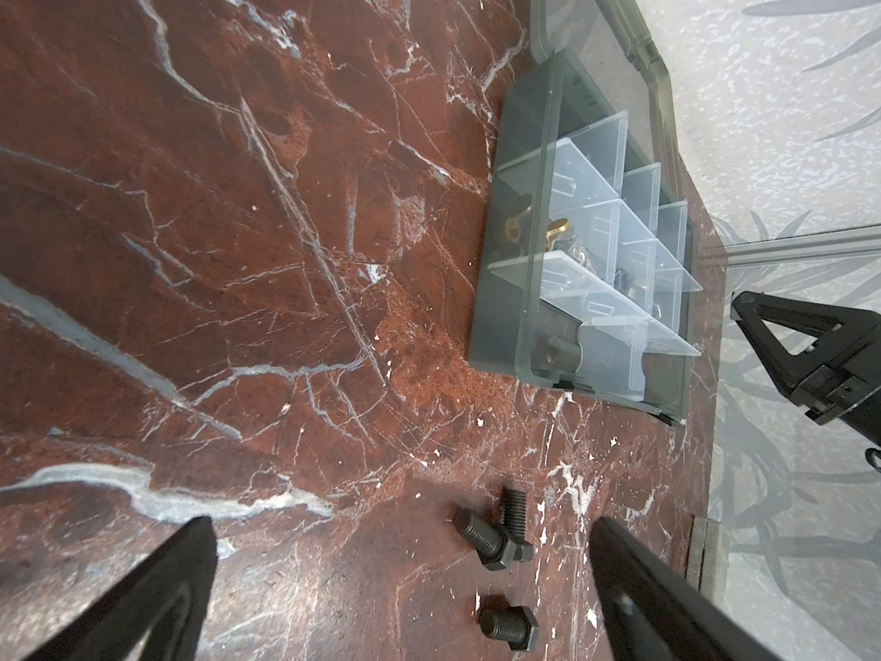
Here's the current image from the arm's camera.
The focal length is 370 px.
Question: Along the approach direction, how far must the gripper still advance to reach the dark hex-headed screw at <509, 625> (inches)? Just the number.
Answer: 3.0

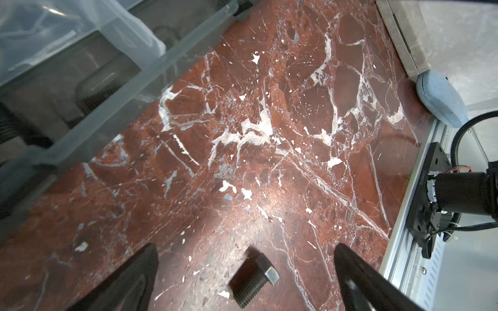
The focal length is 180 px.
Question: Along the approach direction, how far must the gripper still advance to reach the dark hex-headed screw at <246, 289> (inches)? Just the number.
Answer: 0.9

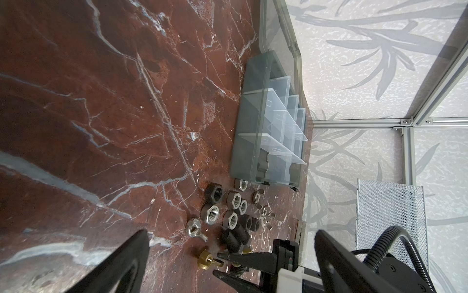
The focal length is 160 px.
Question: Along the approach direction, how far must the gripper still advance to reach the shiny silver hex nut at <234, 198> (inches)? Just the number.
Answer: 5.7

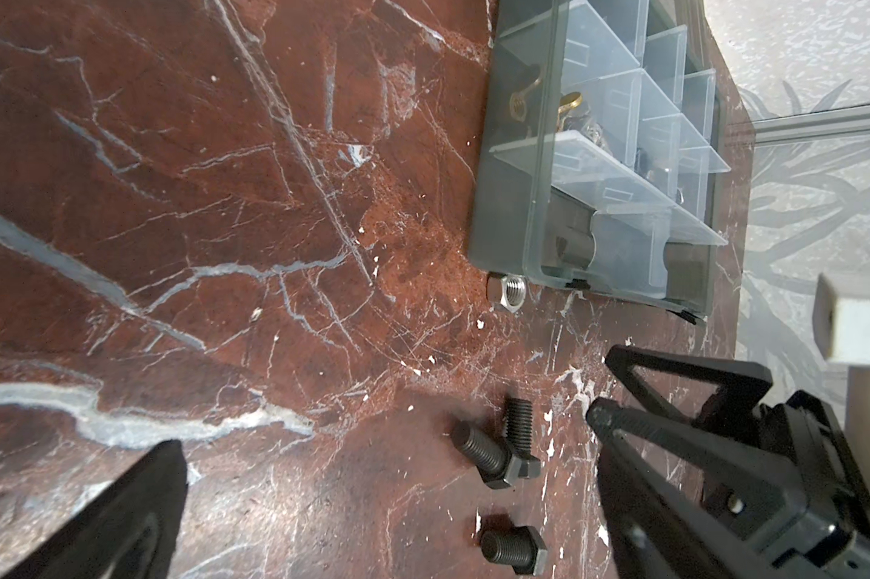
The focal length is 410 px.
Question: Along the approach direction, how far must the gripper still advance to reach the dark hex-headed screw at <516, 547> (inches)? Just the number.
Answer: 3.1

